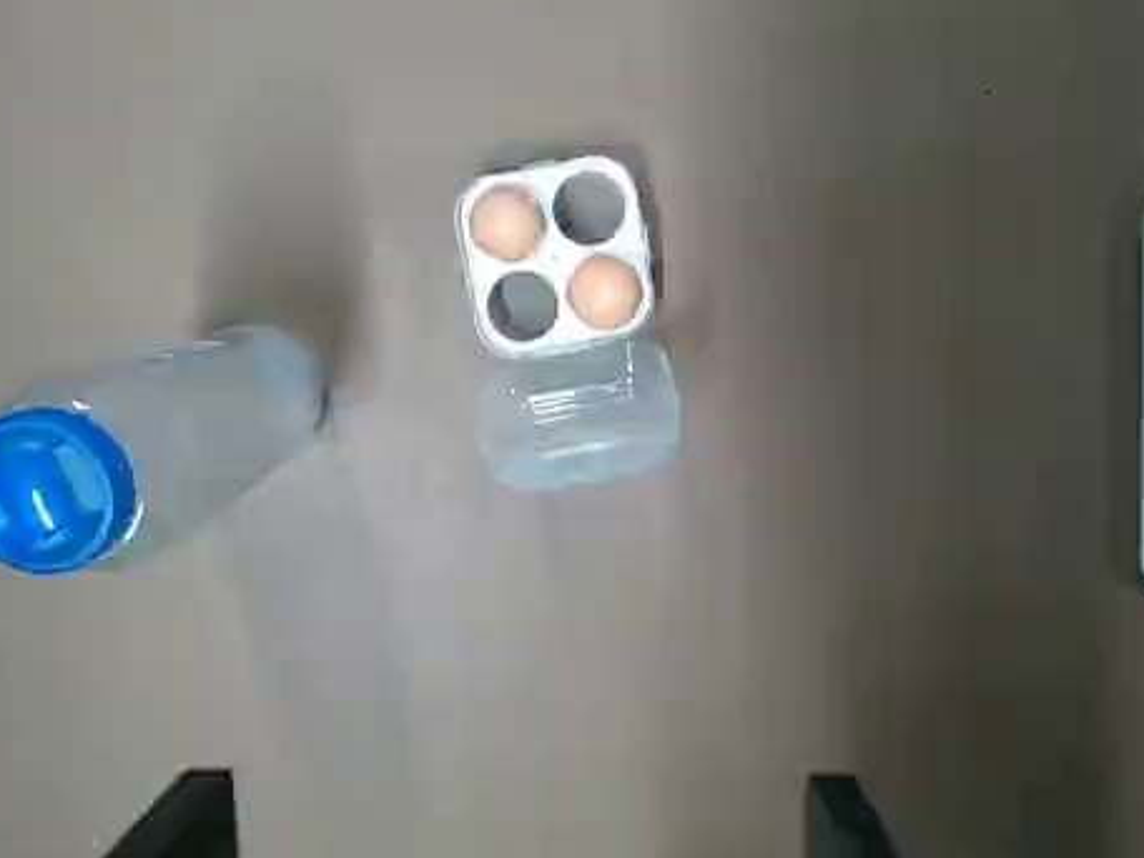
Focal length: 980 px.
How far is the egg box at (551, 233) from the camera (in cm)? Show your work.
True size ≈ 10.6 cm
Opposite edges: (538, 163), (575, 350)
Size in the image = √((575 − 538)² + (350 − 163)²) = 191 px
Distance = focal length × true size ÷ size in the image = 980 × 10.6 ÷ 191 = 54.4 cm
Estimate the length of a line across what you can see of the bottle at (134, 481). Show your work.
True size ≈ 8.1 cm
Opposite edges: (103, 364), (154, 553)
Size in the image = √((154 − 103)² + (553 − 364)²) = 196 px
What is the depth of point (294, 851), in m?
0.669
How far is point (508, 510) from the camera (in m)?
0.614
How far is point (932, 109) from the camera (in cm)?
55.7
